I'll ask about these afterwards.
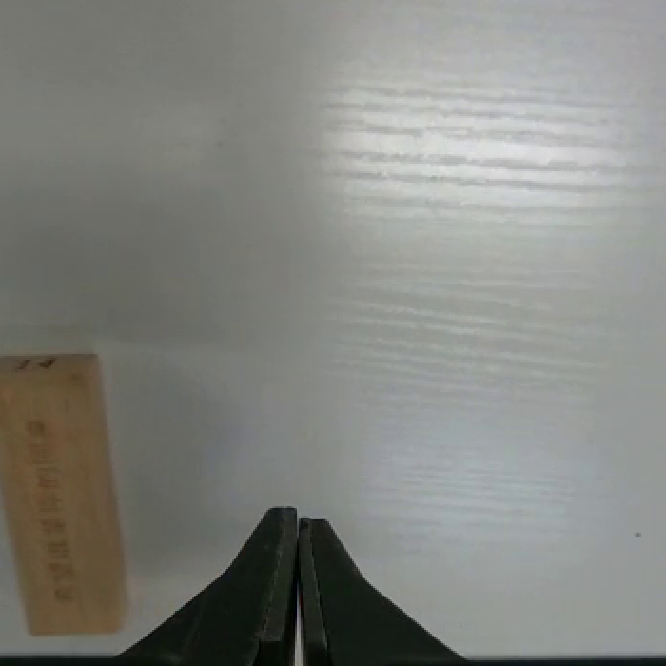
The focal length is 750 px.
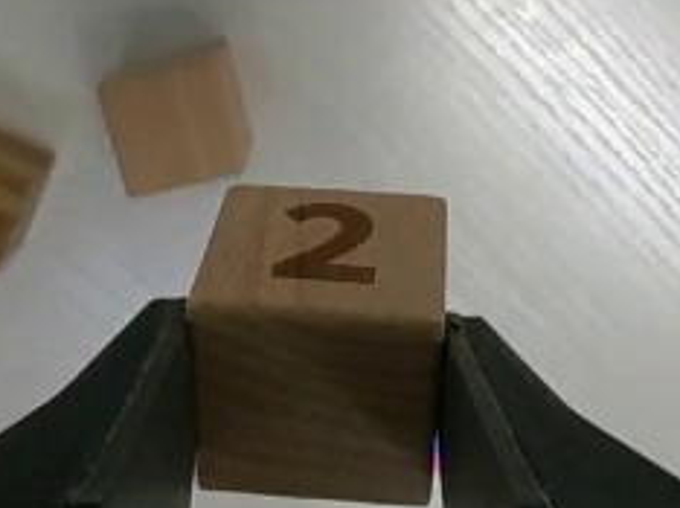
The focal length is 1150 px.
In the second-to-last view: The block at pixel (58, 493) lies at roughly 18.6 centimeters from the camera.
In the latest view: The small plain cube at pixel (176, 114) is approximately 3.4 centimeters in width.
